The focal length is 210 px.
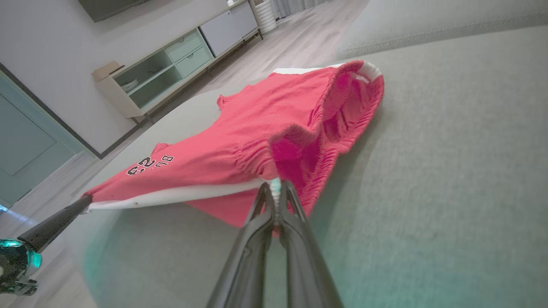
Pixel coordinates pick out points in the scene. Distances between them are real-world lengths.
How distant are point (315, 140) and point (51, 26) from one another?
244.0cm

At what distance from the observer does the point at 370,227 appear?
0.135m

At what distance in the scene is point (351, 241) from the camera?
5.32 inches

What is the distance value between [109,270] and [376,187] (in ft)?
0.964

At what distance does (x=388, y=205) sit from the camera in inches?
5.45

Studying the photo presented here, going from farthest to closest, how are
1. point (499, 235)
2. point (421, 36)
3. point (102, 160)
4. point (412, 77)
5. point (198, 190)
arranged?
point (102, 160) > point (421, 36) > point (412, 77) > point (198, 190) > point (499, 235)

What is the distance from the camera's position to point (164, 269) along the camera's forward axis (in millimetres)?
195

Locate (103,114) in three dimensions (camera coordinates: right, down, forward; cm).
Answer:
(-152.7, -50.7, 184.3)

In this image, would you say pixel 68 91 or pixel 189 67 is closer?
pixel 68 91

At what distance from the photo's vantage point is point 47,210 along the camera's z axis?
5.132 ft

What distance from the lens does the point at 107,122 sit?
1.876 meters

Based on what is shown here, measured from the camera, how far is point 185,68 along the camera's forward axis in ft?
6.609

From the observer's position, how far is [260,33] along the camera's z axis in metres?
2.789

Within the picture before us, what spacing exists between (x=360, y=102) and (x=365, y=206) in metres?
0.106

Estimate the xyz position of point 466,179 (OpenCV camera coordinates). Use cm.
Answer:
(12.0, 0.5, 12.8)

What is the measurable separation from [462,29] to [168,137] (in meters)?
0.603

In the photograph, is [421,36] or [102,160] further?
[102,160]

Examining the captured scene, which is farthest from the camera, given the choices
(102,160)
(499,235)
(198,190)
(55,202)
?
(102,160)

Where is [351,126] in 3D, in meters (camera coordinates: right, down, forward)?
(0.068, -0.039, 0.185)

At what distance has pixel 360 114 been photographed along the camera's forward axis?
0.191m

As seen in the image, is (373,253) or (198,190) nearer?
(373,253)

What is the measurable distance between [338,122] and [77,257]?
0.394 m

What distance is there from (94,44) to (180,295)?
2427 mm
